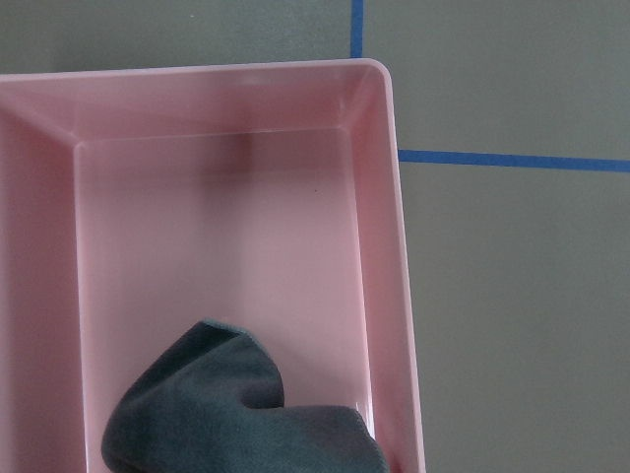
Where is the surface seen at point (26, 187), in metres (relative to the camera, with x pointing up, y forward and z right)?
(0.031, 0.302, -0.193)

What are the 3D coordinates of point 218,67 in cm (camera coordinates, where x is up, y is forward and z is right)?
(10.2, 27.8, -6.0)

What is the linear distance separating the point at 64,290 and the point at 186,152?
0.455 ft

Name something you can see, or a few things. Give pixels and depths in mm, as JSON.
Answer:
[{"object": "dark grey cloth", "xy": [236, 413], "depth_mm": 288}]

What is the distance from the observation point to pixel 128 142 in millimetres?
365

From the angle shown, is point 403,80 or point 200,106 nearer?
point 200,106

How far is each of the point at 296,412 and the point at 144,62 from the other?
29.7 centimetres

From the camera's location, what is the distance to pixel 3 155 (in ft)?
0.925

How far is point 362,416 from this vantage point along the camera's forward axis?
363 mm

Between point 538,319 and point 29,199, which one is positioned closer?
point 29,199

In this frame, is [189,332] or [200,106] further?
[189,332]

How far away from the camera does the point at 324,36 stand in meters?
0.384

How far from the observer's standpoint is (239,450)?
0.277m

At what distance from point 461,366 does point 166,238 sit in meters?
0.260

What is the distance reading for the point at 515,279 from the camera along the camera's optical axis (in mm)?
382

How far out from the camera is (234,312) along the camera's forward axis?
362 mm

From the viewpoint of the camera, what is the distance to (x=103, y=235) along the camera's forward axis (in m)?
0.359

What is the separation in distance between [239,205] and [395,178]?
14.4cm
